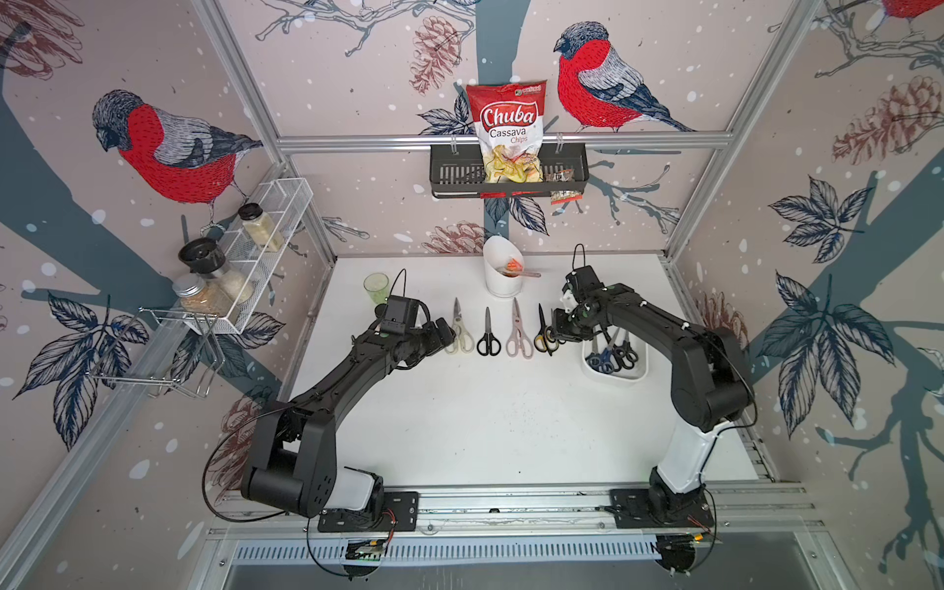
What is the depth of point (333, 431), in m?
0.445
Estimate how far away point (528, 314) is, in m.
1.071
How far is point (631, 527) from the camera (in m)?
0.729
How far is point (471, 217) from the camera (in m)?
1.185
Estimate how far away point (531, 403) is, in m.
0.907
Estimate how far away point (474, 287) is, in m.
1.139
